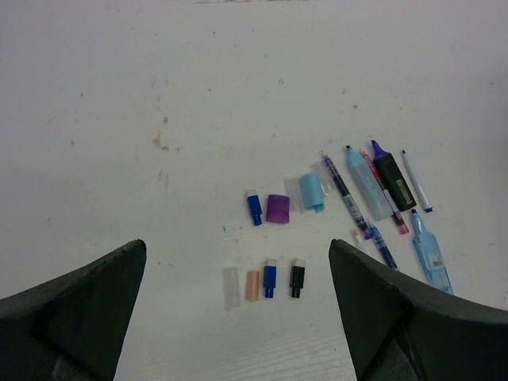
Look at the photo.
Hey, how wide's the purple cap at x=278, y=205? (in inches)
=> 1.0 in
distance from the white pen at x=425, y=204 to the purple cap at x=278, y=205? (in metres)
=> 0.196 m
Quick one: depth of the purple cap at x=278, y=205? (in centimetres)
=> 35.2 cm
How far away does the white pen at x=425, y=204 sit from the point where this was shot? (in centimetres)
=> 39.3 cm
